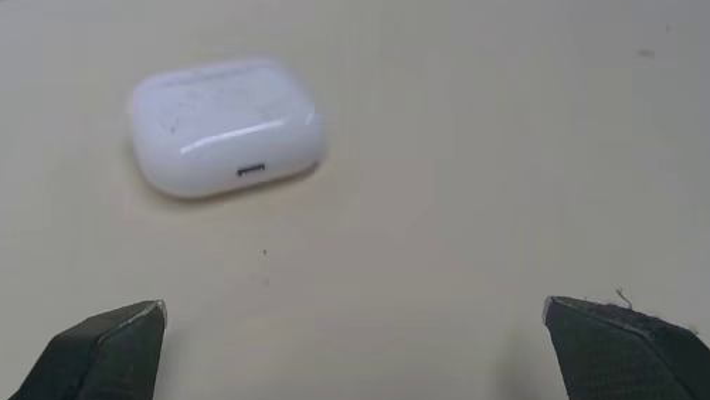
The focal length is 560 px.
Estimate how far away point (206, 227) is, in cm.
14.3
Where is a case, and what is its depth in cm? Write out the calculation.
Position in the image: (228, 126)
Edges: (133, 144), (316, 112)
Size in pixels = √((316 − 133)² + (144 − 112)²) = 186 px
Physical size ≈ 4.8 cm
Distance from the camera = focal length × physical size ÷ size in pixels = 560 × 4.8 ÷ 186 = 14.5 cm
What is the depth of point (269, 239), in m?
0.141
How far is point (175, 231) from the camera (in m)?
0.141
